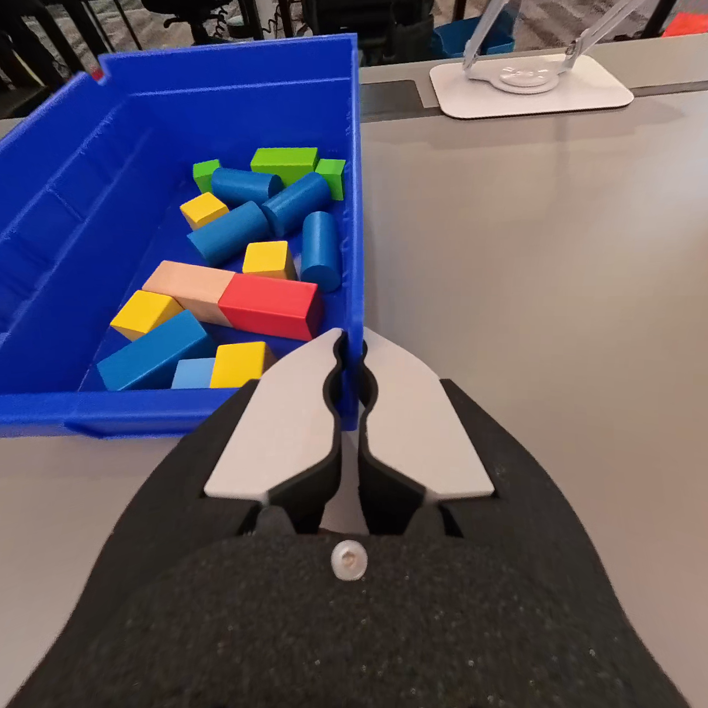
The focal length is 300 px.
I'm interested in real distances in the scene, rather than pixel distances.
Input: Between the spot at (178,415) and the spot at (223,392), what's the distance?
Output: 2.0 centimetres.
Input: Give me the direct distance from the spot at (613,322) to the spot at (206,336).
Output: 27.2 centimetres.
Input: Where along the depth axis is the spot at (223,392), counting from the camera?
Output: 12.9 centimetres.
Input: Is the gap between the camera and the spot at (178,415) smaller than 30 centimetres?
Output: Yes.
